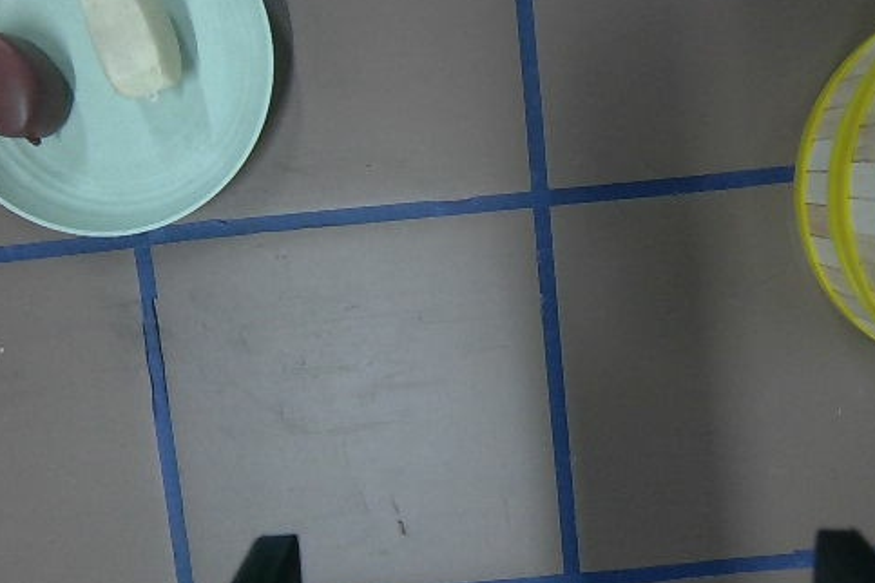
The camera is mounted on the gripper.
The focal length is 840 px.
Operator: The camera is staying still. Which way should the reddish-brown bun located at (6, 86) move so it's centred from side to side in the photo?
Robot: right
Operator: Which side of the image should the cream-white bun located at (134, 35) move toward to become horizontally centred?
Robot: right
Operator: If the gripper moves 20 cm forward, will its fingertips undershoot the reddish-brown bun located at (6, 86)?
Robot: yes
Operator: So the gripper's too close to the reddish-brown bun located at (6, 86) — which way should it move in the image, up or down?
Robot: down
